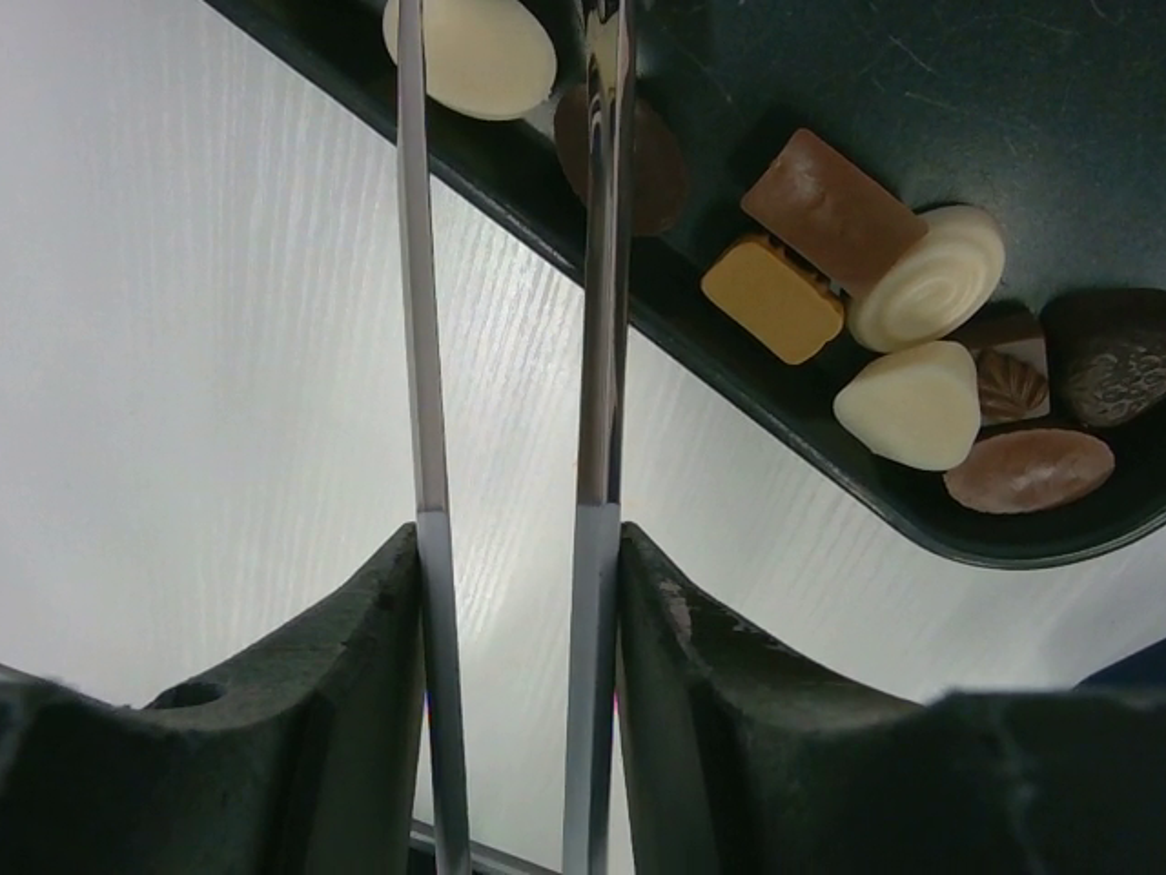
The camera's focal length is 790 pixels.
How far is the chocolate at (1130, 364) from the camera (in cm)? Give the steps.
Real span ~ 2.8 cm
Edge pixels: (1118, 290), (1139, 414)
Apparent span = sqrt((1139 - 1118)**2 + (414 - 290)**2) = 126 px
Distance = focal length * real span / apparent span = 790 * 2.8 / 126 = 17.6 cm
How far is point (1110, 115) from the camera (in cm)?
16.4
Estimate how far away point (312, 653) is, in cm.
8.6
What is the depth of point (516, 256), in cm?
21.0
